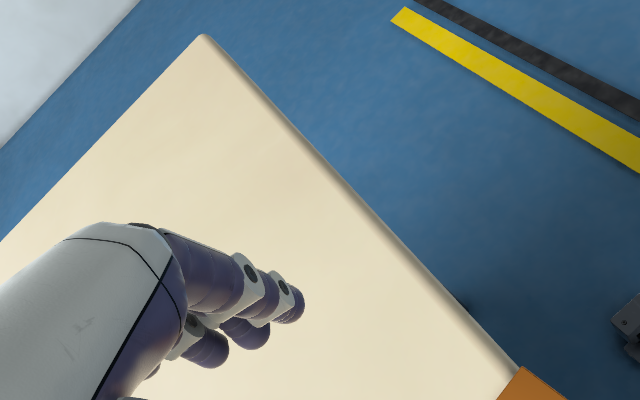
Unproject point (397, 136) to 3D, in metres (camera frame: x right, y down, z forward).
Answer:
(0.204, -0.167, 1.596)

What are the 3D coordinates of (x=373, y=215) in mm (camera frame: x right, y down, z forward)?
(40, 12, 455)

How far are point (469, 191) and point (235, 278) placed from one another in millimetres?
1270

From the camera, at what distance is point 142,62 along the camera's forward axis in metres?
2.68

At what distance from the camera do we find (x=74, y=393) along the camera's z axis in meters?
0.09

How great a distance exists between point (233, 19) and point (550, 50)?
135.2 centimetres

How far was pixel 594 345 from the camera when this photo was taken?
108.0cm

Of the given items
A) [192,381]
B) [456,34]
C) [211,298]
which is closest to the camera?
[211,298]

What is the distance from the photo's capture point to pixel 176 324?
123 millimetres

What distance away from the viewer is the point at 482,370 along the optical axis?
346mm

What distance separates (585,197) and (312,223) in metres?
0.92

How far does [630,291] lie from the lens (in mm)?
1090

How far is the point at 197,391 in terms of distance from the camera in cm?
46.0

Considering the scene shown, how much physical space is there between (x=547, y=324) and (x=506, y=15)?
845 millimetres

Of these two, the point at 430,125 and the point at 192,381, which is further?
the point at 430,125

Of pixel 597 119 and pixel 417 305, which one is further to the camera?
pixel 597 119

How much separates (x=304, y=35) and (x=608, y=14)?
0.99m

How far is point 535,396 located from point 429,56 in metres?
1.46

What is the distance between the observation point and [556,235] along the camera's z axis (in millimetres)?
1219

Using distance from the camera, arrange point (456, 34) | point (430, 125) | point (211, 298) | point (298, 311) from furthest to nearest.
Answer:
1. point (456, 34)
2. point (430, 125)
3. point (298, 311)
4. point (211, 298)

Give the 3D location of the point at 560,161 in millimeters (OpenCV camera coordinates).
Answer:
(512, -82, 1294)

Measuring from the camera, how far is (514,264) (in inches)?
48.79

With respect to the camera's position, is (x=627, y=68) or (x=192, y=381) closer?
(x=192, y=381)
